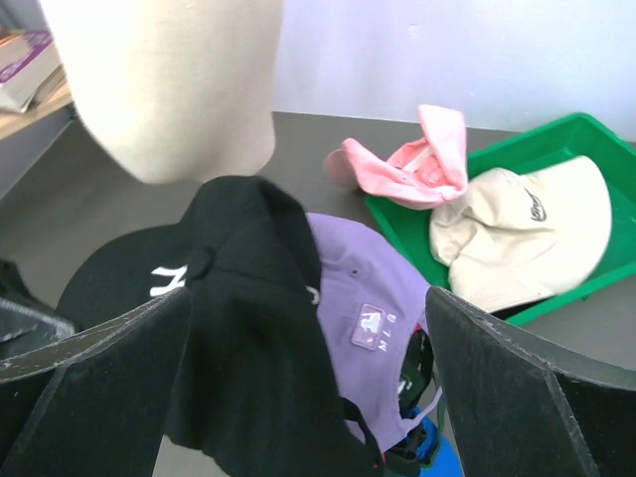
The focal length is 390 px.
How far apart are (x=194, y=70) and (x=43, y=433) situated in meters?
0.244

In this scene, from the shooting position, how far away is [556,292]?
0.462 metres

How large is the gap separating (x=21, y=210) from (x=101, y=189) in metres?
0.151

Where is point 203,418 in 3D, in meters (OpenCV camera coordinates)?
(-0.059, 0.091, 0.199)

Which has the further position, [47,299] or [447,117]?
[47,299]

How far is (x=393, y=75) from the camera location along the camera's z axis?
648mm

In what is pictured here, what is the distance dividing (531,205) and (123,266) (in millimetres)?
491

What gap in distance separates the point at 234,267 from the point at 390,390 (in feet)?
0.397

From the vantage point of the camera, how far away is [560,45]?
538 millimetres

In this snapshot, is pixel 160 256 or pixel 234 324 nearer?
pixel 234 324

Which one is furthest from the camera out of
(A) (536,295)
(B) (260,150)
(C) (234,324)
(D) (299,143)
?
(D) (299,143)

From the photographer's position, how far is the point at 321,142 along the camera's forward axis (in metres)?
0.706

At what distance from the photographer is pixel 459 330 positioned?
0.117 m

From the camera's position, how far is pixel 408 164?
1.851 feet

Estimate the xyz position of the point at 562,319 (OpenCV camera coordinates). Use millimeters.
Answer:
(301, 95, 473)

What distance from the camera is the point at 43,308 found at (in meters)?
0.294

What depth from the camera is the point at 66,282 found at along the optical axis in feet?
1.967

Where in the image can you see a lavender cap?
(374, 298)
